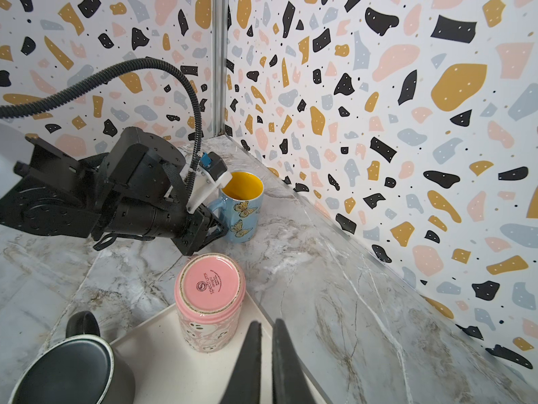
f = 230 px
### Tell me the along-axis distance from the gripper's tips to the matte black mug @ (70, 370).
The matte black mug @ (70, 370) is 7.0 cm ahead.

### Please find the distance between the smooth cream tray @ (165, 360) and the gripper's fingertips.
I'd put it at 30.5 cm.

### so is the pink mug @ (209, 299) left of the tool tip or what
yes

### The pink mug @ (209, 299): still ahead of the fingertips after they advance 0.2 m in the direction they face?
no

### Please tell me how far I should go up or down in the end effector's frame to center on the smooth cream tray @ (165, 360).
The TCP, moving up or down in the tool frame to center on the smooth cream tray @ (165, 360), needs to go 23.9 cm down.

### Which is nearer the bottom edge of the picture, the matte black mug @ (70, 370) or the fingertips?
The matte black mug @ (70, 370) is nearer the bottom of the picture than the fingertips.

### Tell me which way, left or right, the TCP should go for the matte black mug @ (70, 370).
left

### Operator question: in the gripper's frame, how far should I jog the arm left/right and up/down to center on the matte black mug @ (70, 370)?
To line the gripper up with the matte black mug @ (70, 370) in its own frame, it should move 19.0 cm left and 15.0 cm down.

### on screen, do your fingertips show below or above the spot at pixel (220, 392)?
In the photo, the fingertips are above the spot at pixel (220, 392).

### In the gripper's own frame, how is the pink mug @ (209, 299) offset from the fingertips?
In gripper coordinates, the offset from the fingertips to the pink mug @ (209, 299) is 6.6 cm left, 13.1 cm down and 13.1 cm forward.

